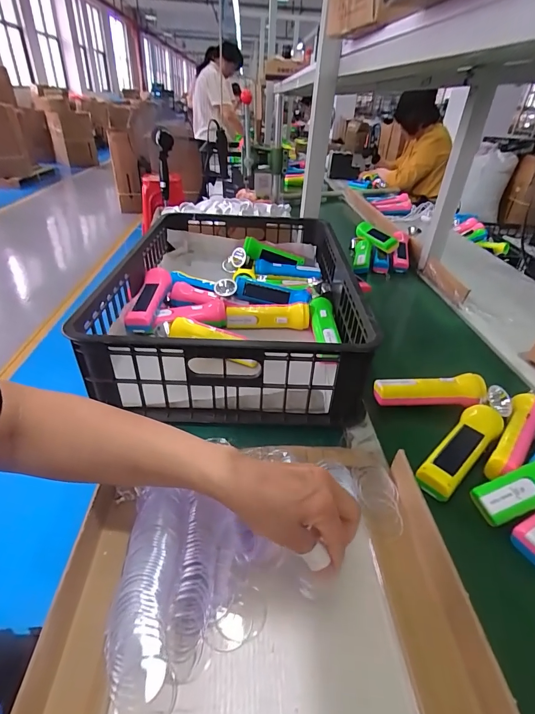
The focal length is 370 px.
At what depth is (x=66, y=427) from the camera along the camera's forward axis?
0.312 m

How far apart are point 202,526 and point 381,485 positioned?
204 millimetres

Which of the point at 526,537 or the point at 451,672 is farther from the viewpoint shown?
the point at 526,537

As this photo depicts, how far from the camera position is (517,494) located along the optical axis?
405 mm

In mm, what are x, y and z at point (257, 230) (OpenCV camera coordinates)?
(-24, -302, 893)

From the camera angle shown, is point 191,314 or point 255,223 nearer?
point 191,314

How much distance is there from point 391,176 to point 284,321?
1.700 m

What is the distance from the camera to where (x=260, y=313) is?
0.695m

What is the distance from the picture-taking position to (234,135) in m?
2.157

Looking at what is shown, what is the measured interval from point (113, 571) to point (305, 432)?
27.3 centimetres

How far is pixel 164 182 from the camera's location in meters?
2.222

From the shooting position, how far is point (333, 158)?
2111 mm

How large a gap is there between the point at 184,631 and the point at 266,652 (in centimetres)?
7.1

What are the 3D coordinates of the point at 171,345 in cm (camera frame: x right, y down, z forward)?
(-11.3, -1.4, 43.8)

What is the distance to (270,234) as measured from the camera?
90.7cm

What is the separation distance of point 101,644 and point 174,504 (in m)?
0.121

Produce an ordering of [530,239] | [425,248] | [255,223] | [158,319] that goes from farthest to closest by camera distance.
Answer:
[530,239]
[425,248]
[255,223]
[158,319]

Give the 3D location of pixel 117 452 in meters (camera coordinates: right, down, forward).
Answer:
(-0.125, 0.079, 0.310)

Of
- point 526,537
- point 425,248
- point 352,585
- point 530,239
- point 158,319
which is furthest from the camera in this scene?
point 530,239

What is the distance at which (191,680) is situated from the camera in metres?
0.293

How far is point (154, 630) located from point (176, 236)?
77.1 cm

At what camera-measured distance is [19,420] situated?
308 millimetres

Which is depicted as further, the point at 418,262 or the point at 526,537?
the point at 418,262
